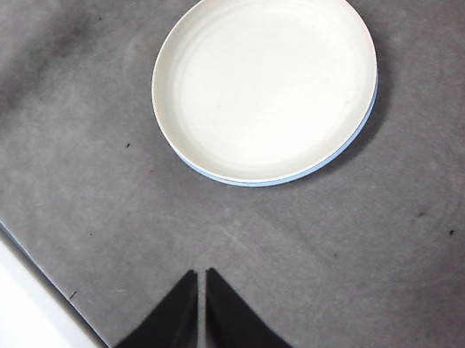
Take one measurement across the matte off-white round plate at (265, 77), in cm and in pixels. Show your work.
Real size: about 20.7 cm
Opposite edges: (152, 82), (376, 82)
Size in the image = 376 - 152 = 224 px
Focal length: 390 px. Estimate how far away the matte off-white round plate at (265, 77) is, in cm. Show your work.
Distance from the camera = focal length * real size / size in the image = 390 * 20.7 / 224 = 36.0 cm
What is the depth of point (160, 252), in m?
0.368
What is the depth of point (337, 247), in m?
0.323
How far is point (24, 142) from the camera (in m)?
0.457
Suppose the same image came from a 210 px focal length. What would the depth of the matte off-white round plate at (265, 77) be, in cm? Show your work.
Distance from the camera = focal length * real size / size in the image = 210 * 20.7 / 224 = 19.4 cm
